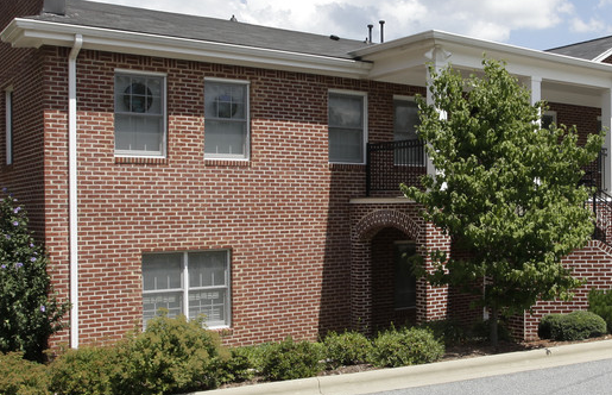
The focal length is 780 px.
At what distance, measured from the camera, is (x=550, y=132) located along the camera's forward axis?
13139 mm

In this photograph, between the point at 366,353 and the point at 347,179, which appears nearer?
the point at 366,353

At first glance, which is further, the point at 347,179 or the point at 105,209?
the point at 347,179

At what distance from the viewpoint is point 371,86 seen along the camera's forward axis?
650 inches

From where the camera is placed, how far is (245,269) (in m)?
15.0

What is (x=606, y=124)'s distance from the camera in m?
18.3

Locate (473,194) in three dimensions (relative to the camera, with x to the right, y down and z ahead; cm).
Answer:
(271, -4, 1236)

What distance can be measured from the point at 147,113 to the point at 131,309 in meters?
3.41

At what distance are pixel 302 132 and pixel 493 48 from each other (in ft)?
13.6

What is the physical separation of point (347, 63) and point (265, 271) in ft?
14.6

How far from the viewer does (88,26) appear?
1311cm

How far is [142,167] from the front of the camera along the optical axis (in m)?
14.0

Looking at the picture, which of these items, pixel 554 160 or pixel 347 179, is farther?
pixel 347 179

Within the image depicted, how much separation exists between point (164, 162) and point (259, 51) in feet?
8.69

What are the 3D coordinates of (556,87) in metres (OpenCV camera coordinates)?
(6.41, -2.80, 19.20)

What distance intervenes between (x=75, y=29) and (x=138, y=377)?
5782mm

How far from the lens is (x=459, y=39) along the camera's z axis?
46.7 ft

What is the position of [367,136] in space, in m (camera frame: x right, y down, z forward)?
(1.33, -1.31, 16.59)

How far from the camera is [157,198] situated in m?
14.2

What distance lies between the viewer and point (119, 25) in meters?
14.0

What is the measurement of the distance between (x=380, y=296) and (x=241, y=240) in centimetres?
368
